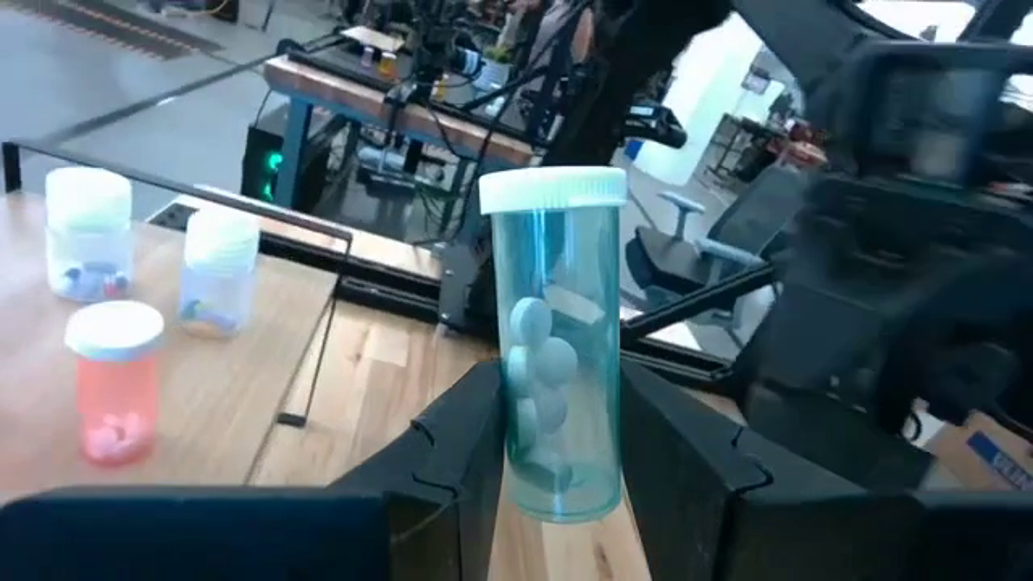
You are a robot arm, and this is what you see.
Operator: Along whichever side is longest, how long is the white cap at (578, 186)? Report lengths in mm.
Robot: 25
Operator: Compare the pink bottle with the white cap at (578, 186): which one is closer to the camera?
Robot: white cap
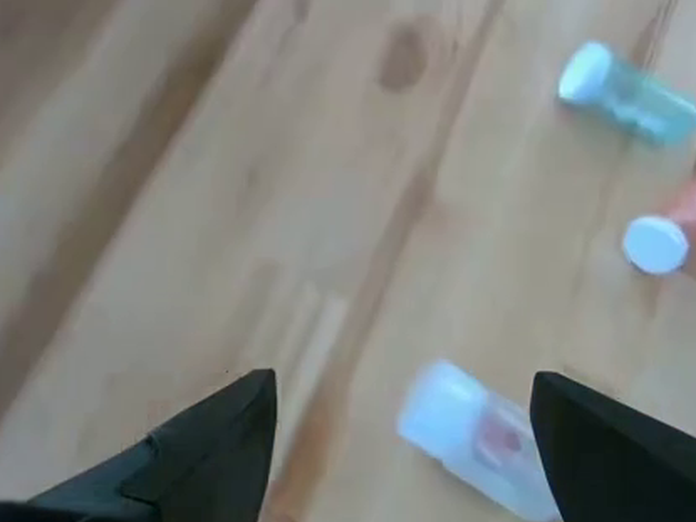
Operator: Along whichever side is longest, how long is the bottle at (606, 86)? Report lengths in mm.
Robot: 71
